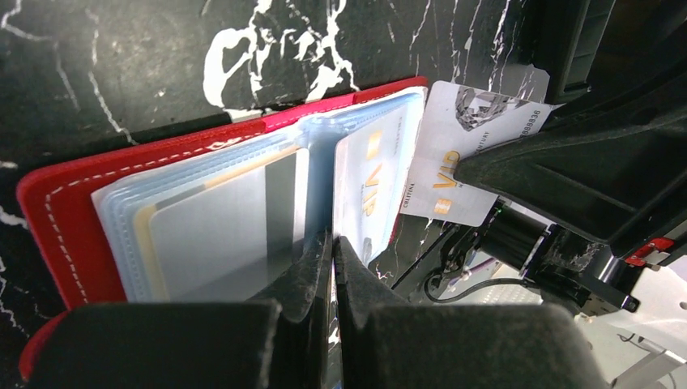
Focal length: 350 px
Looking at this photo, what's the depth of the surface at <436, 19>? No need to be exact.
around 16cm
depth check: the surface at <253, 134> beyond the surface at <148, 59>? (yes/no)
yes
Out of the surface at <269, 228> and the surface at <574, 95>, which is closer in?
the surface at <269, 228>
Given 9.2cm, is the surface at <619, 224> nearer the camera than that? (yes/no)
no
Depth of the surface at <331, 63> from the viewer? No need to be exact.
around 12cm
